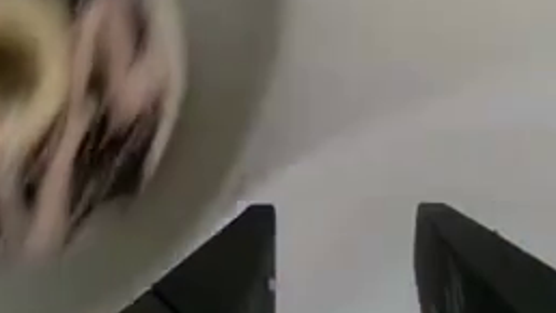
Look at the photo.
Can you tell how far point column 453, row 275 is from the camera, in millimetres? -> About 86 mm.
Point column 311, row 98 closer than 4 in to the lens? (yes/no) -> No.
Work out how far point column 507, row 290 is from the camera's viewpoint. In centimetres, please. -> About 8 cm.
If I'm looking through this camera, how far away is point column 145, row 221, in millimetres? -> About 161 mm.
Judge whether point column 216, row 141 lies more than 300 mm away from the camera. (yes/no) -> No.
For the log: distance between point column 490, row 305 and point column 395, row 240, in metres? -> About 0.09 m.
